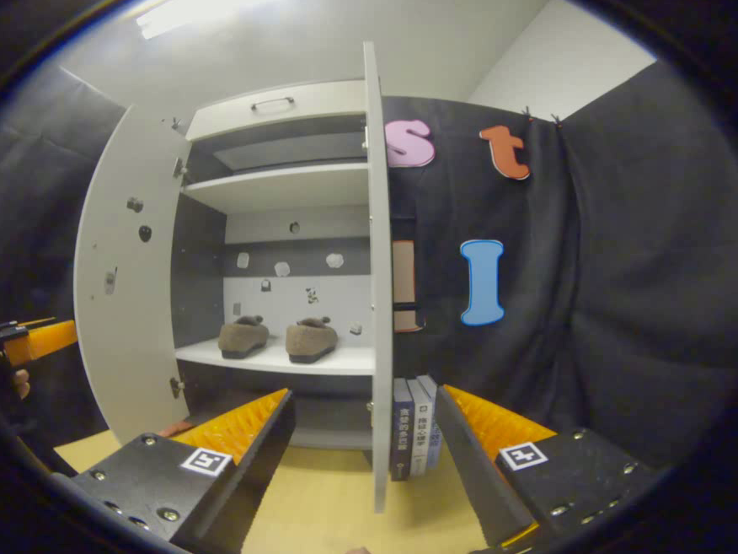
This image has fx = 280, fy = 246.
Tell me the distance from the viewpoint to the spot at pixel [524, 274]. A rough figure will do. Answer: About 84 centimeters from the camera.
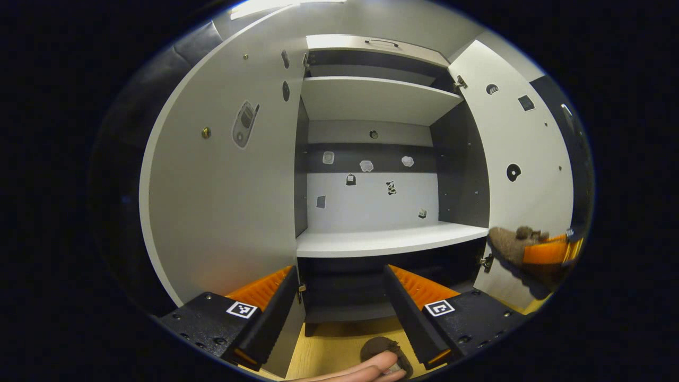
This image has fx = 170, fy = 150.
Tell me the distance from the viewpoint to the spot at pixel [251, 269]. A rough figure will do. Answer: About 13 centimeters from the camera.
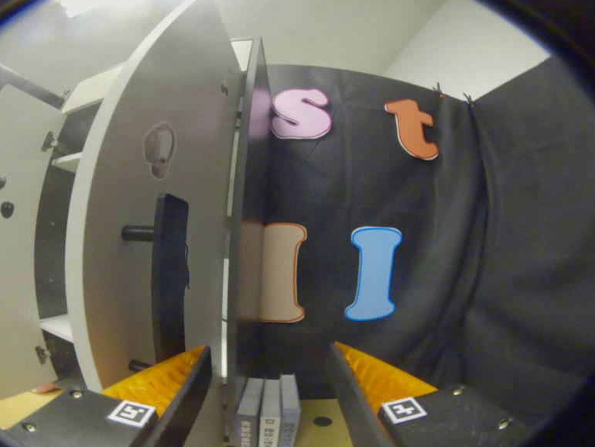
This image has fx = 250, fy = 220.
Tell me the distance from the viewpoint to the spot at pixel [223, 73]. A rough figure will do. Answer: About 29 centimeters from the camera.
